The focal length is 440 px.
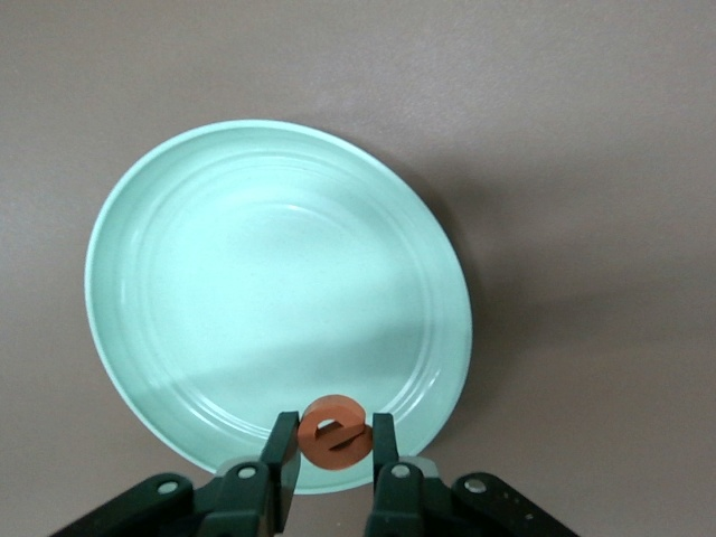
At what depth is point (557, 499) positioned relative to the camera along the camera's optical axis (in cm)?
24.3

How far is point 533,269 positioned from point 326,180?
0.108m

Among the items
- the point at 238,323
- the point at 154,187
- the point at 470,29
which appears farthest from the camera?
the point at 238,323

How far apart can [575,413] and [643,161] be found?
12.9 centimetres

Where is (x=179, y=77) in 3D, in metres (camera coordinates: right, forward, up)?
(-0.088, 0.208, 0.095)

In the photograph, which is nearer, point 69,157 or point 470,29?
point 470,29

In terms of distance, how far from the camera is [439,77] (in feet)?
0.625

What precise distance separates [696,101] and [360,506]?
271 mm

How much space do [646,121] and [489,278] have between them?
94mm

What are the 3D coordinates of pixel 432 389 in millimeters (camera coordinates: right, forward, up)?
(36, 218, -59)

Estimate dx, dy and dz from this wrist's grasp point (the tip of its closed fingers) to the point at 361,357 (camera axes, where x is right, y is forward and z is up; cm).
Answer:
(1.1, 6.8, 1.7)

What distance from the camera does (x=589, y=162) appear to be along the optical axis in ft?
0.628

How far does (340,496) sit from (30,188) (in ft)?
0.831

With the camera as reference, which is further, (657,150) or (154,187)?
(154,187)

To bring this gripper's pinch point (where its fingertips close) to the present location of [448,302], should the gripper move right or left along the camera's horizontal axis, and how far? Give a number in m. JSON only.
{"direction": "right", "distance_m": 0.050}

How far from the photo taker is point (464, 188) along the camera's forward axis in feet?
0.664

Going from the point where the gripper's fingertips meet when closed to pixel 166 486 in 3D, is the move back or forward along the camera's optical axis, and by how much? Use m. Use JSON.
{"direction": "back", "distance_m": 0.056}

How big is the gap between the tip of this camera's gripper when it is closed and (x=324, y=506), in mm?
137

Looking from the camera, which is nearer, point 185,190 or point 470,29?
point 470,29

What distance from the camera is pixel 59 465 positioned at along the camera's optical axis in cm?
29.7

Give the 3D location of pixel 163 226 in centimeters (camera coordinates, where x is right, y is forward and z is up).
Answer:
(-10.3, 22.4, 2.4)

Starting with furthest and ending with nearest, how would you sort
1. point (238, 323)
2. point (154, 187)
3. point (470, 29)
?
point (238, 323) > point (154, 187) > point (470, 29)

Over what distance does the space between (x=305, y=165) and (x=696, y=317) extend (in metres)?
0.198

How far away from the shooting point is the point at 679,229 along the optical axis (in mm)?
194

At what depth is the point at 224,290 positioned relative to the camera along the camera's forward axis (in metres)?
0.233

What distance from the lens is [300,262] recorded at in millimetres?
222

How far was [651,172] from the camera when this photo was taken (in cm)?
18.8
